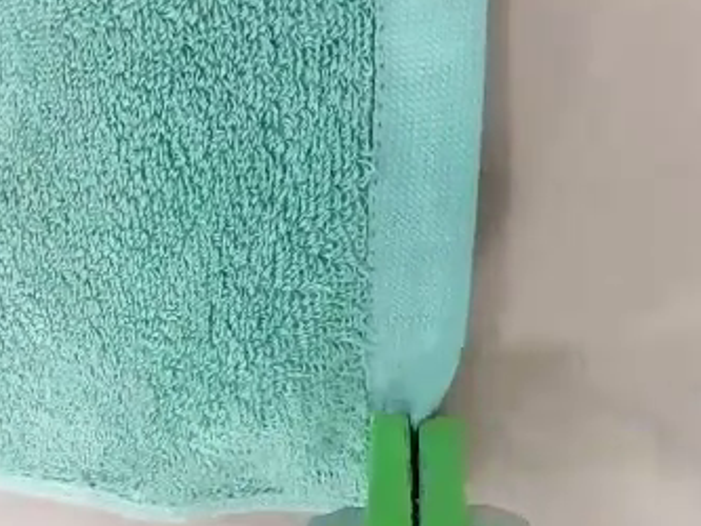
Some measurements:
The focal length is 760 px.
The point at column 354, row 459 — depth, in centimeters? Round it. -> 17 centimeters.
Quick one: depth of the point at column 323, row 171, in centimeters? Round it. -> 14 centimeters.
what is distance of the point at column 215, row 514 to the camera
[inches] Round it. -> 7 inches.
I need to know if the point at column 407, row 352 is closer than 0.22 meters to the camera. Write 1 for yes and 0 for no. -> 1
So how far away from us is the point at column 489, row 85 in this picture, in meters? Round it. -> 0.13 meters.
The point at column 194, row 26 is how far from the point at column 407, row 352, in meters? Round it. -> 0.08 meters.
